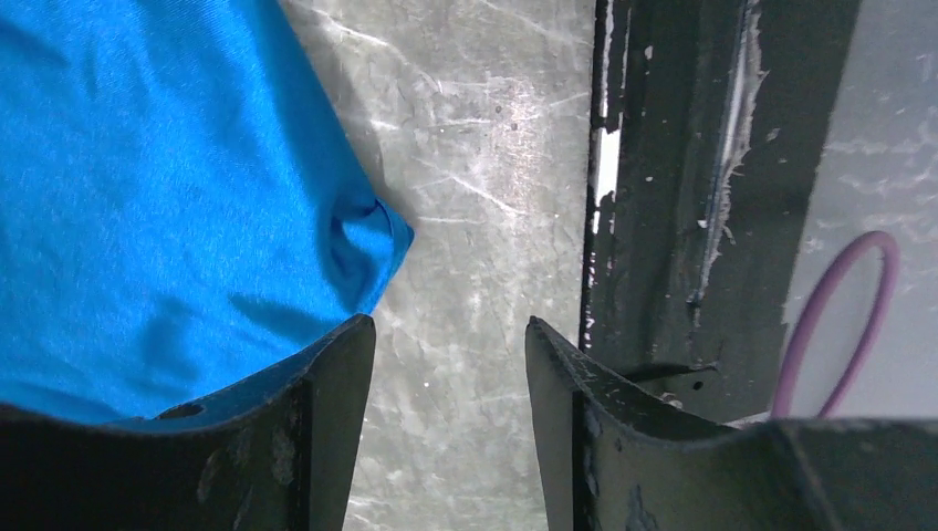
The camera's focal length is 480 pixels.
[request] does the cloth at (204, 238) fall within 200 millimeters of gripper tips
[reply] Yes.
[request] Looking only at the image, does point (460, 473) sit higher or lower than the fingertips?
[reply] Lower.
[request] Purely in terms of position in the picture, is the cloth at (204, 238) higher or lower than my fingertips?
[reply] Higher.
